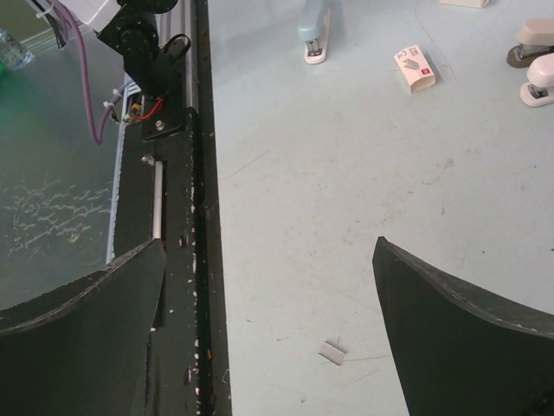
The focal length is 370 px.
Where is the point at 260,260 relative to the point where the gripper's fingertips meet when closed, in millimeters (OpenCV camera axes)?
(-15, 41, 267)

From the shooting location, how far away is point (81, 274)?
483mm

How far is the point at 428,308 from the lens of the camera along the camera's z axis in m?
0.10

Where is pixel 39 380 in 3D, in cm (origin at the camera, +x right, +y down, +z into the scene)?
(-4.5, 3.2, 6.9)

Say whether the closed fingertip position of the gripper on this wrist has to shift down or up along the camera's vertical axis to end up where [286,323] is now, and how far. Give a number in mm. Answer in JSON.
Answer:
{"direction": "down", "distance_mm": 100}

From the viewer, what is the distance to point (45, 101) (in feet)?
2.28

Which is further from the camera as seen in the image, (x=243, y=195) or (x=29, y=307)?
(x=243, y=195)

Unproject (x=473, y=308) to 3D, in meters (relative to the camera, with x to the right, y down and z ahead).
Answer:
(0.043, 0.022, 0.082)

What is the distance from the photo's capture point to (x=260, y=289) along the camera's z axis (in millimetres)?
401

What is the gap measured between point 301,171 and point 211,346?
8.77 inches

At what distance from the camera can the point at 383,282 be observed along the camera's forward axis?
0.14 meters

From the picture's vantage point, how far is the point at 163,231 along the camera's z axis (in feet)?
1.56

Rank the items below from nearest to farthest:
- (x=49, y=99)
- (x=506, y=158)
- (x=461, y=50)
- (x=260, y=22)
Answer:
1. (x=506, y=158)
2. (x=461, y=50)
3. (x=260, y=22)
4. (x=49, y=99)

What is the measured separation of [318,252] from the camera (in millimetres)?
399

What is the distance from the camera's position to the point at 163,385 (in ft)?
1.26

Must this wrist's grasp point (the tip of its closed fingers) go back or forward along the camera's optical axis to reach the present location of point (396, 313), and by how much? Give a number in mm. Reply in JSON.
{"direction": "back", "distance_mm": 27}

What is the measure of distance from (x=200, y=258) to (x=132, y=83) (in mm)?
366

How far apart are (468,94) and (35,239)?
1.998ft

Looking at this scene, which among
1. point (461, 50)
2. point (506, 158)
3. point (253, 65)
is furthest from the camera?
point (253, 65)

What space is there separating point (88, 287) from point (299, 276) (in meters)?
0.31

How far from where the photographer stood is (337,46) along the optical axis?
521 mm

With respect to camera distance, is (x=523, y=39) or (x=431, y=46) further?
(x=431, y=46)

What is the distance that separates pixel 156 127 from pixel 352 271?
0.36 meters

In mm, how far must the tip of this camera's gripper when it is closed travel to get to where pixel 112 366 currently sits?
69

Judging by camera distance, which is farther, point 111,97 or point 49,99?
point 49,99

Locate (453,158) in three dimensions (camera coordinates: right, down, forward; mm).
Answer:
(187, -53, 397)
